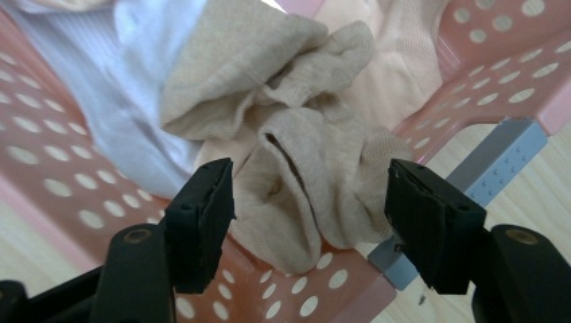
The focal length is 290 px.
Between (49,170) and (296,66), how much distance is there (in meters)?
0.102

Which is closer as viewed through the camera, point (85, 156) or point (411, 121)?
point (85, 156)

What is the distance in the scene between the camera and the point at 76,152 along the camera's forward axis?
4.90 inches

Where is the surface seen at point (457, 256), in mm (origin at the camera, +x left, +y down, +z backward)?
(-39, 22, -66)

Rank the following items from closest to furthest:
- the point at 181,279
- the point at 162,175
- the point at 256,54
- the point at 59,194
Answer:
the point at 181,279, the point at 59,194, the point at 256,54, the point at 162,175

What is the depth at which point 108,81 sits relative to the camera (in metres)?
0.156

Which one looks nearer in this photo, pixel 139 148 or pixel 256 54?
pixel 256 54

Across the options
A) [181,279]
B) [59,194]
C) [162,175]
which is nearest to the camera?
[181,279]

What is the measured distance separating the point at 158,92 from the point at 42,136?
4.7 centimetres

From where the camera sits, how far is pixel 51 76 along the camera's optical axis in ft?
0.502

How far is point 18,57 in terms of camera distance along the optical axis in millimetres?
147

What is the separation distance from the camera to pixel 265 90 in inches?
5.11

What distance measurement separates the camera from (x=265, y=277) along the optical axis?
15.2 cm

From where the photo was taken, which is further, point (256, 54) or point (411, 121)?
point (411, 121)

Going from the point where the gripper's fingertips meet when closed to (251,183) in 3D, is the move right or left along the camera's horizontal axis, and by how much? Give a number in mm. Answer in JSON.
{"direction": "left", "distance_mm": 25}

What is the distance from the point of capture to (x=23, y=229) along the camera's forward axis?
0.531 feet

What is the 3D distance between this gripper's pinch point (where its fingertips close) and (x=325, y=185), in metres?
0.011

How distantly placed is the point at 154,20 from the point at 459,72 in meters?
0.177

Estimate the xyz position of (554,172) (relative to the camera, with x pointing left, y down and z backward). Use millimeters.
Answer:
(-187, 8, -202)

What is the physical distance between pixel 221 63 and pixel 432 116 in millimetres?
117

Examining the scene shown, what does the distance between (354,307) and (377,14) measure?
0.159m

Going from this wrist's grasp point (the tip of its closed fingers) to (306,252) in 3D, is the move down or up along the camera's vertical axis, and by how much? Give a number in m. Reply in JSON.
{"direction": "down", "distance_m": 0.034}

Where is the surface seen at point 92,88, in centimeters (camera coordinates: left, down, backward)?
(10.2, -3.9, -15.3)

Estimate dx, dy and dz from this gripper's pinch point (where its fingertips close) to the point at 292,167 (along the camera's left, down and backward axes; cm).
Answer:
(0.6, -0.4, -0.3)

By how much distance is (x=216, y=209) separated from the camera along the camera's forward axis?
0.079 metres

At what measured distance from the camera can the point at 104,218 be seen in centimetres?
10.6

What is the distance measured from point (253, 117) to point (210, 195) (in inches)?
3.36
